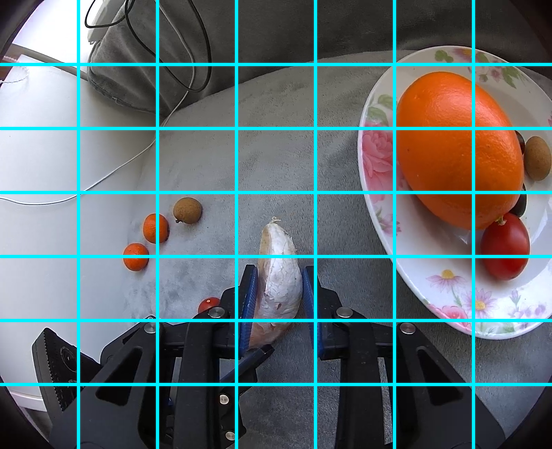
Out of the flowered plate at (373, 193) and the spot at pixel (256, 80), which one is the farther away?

The spot at pixel (256, 80), I'd say.

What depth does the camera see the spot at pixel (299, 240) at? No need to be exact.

I'd say 144mm.

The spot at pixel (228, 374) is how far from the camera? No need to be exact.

Roughly 107mm from the viewpoint.

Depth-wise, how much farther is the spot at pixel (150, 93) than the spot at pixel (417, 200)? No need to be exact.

by 165mm

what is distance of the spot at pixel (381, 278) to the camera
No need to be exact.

The spot at pixel (381, 278) sits about 111mm away.

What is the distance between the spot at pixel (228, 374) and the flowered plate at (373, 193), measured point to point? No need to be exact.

~136mm

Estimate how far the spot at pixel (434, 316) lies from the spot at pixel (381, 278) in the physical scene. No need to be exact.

Approximately 43mm.

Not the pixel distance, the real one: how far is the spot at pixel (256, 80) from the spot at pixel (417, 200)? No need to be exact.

approx 208mm

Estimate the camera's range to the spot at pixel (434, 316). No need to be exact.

Maybe 87mm.

